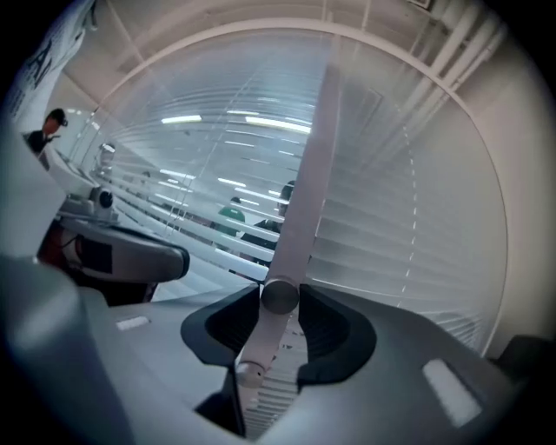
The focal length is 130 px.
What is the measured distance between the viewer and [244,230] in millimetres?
154

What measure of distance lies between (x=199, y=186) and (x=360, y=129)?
9.98 inches

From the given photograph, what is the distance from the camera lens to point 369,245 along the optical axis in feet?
0.439

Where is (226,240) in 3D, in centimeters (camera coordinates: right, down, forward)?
(-6.4, 2.5, 15.3)

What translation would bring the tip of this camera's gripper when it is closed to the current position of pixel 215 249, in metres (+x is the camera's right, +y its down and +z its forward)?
(-0.073, -0.016, 0.045)

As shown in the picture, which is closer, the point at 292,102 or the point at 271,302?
the point at 271,302

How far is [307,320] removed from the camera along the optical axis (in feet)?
0.267

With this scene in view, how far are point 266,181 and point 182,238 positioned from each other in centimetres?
14.0

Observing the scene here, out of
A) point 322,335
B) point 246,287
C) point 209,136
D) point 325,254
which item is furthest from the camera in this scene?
point 209,136

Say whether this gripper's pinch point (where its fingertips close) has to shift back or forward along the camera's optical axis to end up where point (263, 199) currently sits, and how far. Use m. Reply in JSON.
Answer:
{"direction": "forward", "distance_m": 0.053}

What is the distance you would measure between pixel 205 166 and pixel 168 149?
0.378 feet

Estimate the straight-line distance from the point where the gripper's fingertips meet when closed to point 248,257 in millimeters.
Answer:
52

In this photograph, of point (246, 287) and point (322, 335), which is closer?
point (322, 335)

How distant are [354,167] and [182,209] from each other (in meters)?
0.241

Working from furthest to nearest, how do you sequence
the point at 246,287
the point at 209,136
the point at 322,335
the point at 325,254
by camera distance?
the point at 209,136 > the point at 325,254 > the point at 246,287 > the point at 322,335

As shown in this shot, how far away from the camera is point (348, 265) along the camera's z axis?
13.1 cm

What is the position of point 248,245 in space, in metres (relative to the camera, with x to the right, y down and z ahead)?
(-0.036, 0.030, 0.150)

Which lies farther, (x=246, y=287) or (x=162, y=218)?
(x=162, y=218)

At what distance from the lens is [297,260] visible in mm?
111

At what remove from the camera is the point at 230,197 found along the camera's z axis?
0.162 meters

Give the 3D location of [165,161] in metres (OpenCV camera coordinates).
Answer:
(-0.206, -0.107, 0.183)

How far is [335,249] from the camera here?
0.437 ft

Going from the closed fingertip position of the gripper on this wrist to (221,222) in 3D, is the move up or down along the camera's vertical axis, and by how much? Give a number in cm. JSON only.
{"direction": "up", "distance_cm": 5.1}

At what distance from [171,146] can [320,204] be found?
283 millimetres

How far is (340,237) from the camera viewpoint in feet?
0.444

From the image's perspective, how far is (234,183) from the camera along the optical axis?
0.542ft

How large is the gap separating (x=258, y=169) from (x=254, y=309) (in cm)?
15.7
